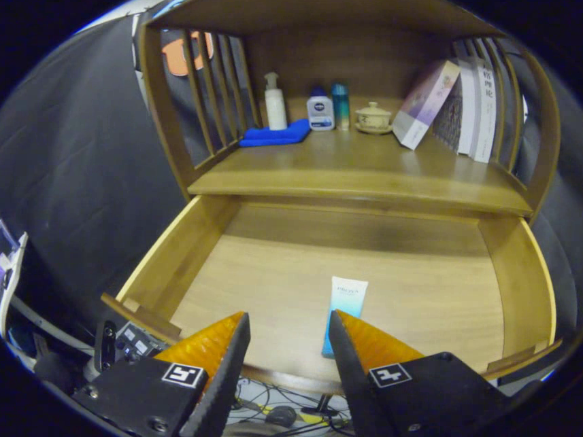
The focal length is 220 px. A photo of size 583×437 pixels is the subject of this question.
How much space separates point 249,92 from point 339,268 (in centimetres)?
50.3

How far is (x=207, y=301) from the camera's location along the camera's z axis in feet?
0.902

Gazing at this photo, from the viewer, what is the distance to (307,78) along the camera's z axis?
42.6 cm

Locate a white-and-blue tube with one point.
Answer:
[349, 294]

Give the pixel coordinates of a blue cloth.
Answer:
(275, 133)

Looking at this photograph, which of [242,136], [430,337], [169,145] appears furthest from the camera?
[242,136]

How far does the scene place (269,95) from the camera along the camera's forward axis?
1.441 ft

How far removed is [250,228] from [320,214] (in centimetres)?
13.1

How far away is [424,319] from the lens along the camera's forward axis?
0.680 feet

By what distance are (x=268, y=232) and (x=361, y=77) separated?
1.518 ft

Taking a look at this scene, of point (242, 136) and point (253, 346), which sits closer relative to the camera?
point (253, 346)

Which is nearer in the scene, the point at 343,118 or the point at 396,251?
the point at 396,251

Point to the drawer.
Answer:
(288,266)

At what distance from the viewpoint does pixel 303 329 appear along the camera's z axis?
23.1 cm

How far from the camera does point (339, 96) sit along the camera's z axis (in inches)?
16.58

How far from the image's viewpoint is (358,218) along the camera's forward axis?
375 mm

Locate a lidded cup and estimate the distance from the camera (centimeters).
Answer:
[373, 118], 39.9 centimeters

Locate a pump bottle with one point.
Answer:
(275, 102)

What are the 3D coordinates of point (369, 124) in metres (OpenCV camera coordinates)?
(0.167, -0.236, 0.414)

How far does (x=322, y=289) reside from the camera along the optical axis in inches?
10.77

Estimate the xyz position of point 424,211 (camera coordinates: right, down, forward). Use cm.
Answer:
(23.8, -1.8, 34.0)

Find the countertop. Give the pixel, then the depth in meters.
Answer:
(356, 167), 0.302 meters

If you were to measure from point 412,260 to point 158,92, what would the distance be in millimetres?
478
